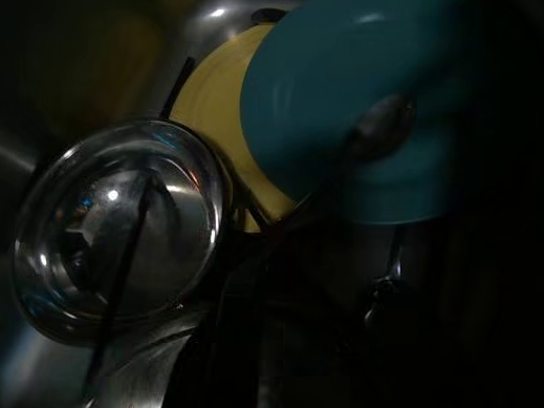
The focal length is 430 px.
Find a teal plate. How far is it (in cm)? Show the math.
Location: (370, 39)
Opposite edges: (248, 68), (458, 111)
Size in pixels = √((458 - 248)² + (111 - 68)²) = 214 px
True size ≈ 16.5 cm
Distance from the camera = focal length × true size / size in pixels = 430 × 16.5 / 214 = 33.2 cm
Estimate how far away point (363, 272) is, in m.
0.29
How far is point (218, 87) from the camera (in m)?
0.39
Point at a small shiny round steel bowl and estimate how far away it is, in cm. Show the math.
Location: (79, 214)
Opposite edges: (13, 265), (228, 192)
Size in pixels = √((228 - 13)² + (265 - 192)²) = 227 px
True size ≈ 16.0 cm
Distance from the camera = focal length × true size / size in pixels = 430 × 16.0 / 227 = 30.3 cm
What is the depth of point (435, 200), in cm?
27.6
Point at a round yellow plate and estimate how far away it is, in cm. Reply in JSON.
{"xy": [207, 102], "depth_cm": 38.2}
